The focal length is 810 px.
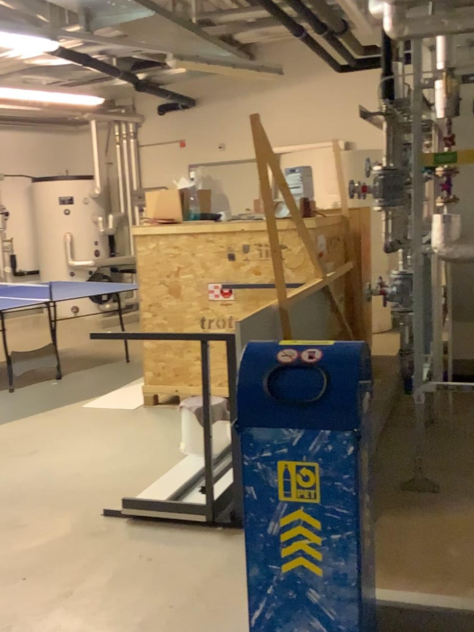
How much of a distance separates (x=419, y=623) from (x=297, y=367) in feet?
3.56

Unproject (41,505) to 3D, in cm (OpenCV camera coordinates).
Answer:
(-101, 98, 415)

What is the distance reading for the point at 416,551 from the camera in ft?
11.3

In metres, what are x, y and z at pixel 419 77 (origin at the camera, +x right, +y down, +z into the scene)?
(0.84, -1.10, 3.76)

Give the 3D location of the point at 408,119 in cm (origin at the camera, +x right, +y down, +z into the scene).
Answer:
(83, -95, 393)

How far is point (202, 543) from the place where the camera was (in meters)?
3.66

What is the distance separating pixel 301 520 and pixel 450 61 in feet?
7.30

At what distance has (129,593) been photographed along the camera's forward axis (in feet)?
10.5

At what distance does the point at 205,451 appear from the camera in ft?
14.1

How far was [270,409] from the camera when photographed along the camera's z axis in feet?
8.09

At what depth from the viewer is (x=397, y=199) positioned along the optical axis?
13.4 ft

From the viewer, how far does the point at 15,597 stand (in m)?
3.18

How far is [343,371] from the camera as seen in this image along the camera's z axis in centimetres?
242

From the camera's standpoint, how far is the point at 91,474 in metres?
4.59
